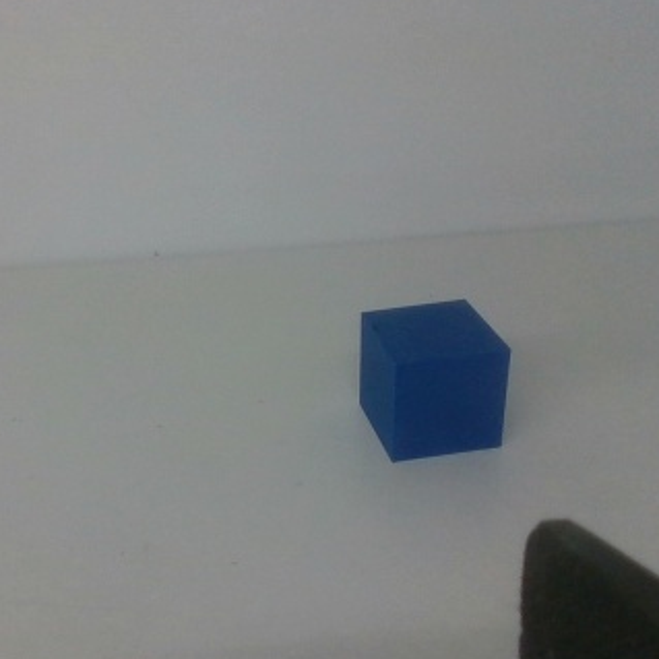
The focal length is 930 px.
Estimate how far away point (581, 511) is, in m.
0.378
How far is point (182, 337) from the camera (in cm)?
54.0
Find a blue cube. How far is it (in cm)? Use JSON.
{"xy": [432, 350], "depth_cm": 39.7}
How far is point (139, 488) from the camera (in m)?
0.415
